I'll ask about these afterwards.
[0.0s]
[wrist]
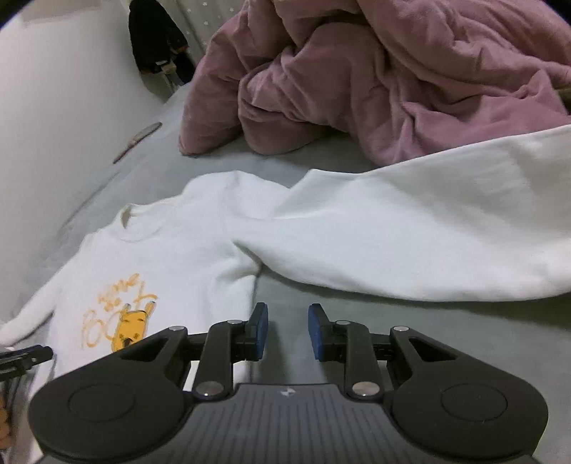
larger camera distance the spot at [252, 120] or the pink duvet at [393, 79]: the spot at [252, 120]
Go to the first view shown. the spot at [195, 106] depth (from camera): 343mm
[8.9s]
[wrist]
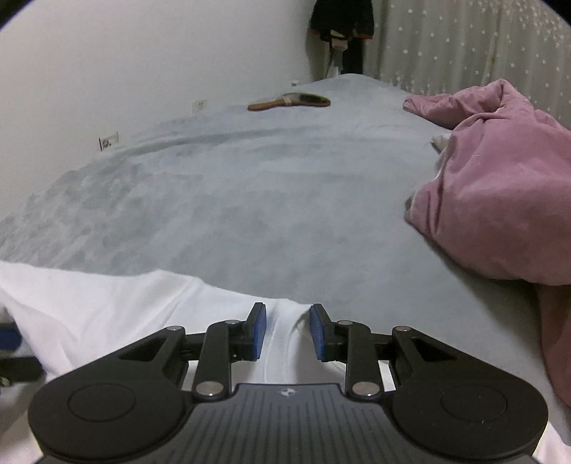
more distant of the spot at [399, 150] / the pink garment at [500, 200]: the spot at [399, 150]
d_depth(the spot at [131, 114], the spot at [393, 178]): 559mm
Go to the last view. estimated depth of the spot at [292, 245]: 222mm
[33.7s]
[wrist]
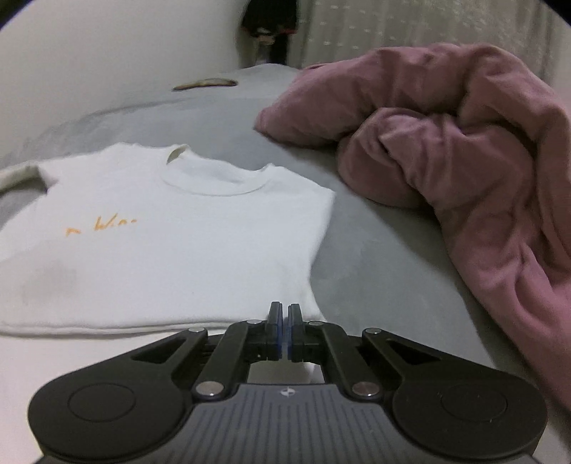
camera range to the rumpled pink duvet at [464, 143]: 173mm
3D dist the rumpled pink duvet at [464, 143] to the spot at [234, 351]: 225mm
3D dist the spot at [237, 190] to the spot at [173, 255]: 104mm
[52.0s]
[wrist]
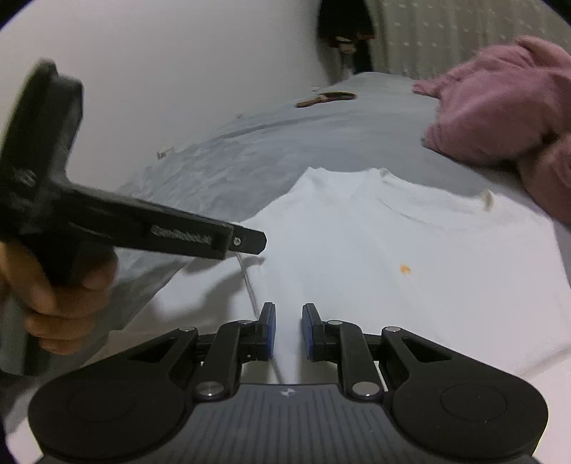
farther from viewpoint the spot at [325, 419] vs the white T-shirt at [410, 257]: the white T-shirt at [410, 257]
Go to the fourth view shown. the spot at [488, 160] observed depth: 295mm
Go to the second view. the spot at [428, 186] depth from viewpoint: 258mm
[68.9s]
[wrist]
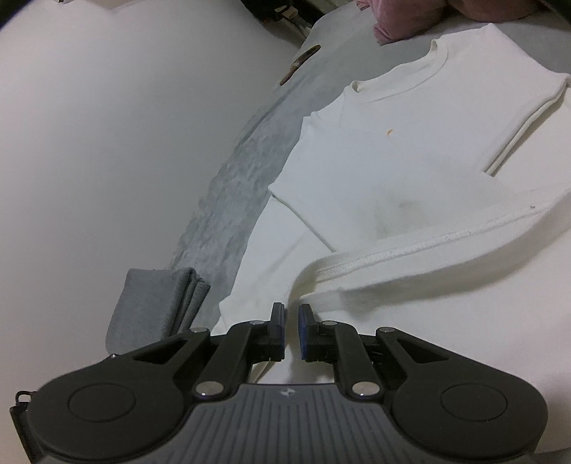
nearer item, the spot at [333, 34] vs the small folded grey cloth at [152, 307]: the small folded grey cloth at [152, 307]
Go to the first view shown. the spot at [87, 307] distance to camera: 266mm
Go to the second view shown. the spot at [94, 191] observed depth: 267mm
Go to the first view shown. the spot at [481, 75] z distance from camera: 129mm
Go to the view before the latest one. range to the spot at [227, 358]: 73mm
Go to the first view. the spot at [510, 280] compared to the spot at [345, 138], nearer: the spot at [510, 280]
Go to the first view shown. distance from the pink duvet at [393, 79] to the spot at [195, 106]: 293mm
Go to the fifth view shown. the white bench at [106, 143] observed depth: 1006mm
